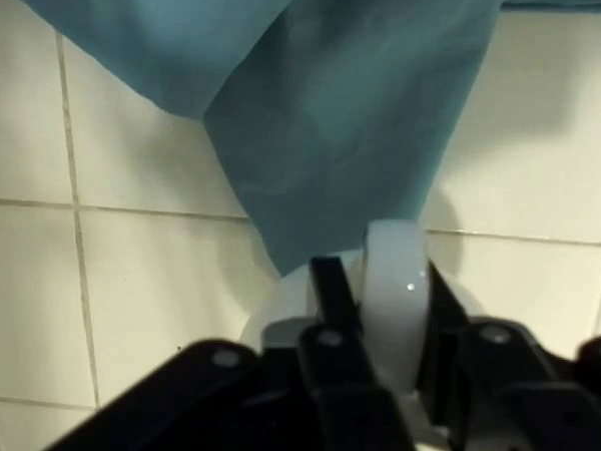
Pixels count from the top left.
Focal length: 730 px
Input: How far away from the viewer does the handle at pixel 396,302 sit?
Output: The range from the camera to the handle at pixel 396,302 is 14.5cm.
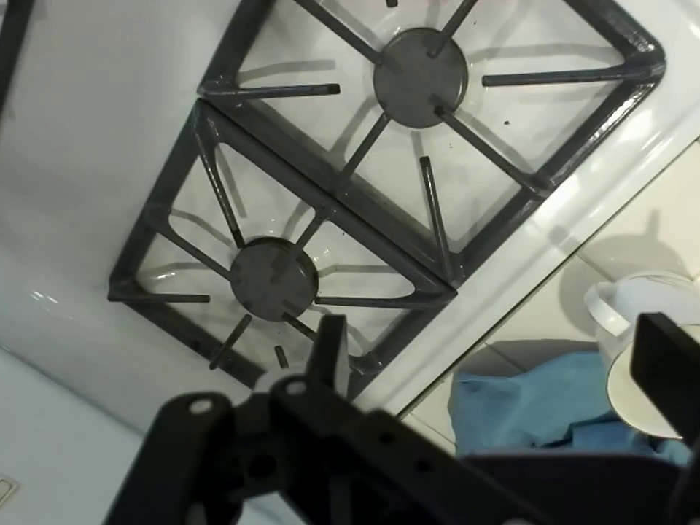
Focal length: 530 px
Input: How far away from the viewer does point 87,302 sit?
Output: The range from the camera to point 87,302 is 55.4cm.
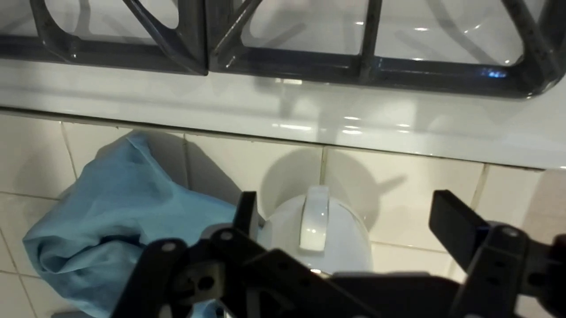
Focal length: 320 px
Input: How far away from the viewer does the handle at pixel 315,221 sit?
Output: The range from the camera to the handle at pixel 315,221 is 16.3cm.
